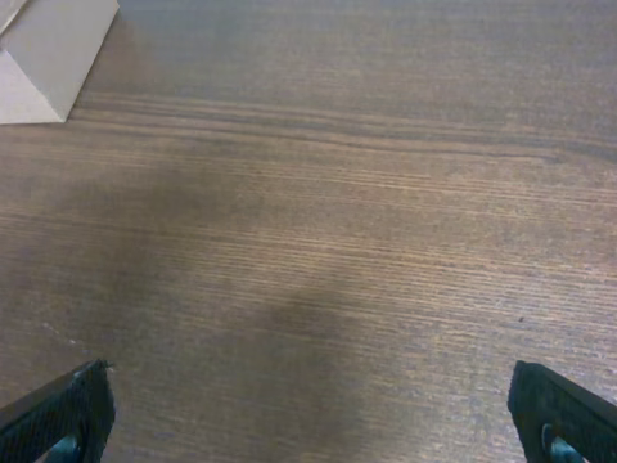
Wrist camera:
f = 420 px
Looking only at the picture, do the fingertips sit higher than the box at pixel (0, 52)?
No
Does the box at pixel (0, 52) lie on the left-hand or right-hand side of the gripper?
Left
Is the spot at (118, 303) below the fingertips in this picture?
No
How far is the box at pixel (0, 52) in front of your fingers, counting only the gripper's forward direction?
17.7 cm
